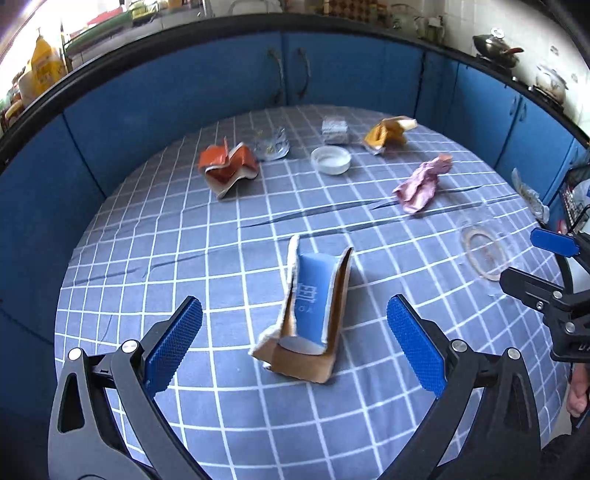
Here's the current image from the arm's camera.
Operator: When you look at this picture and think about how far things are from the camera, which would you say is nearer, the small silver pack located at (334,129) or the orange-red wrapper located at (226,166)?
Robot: the orange-red wrapper
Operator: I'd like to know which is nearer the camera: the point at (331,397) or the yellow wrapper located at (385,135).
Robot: the point at (331,397)
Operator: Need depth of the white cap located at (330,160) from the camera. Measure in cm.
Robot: 22.9 cm
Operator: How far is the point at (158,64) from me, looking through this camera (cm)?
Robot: 20.0 cm
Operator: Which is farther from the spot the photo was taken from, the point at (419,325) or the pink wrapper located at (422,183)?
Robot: the pink wrapper located at (422,183)
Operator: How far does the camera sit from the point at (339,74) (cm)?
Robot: 42.6 cm
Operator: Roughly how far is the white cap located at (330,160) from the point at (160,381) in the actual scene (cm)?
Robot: 23.3 cm
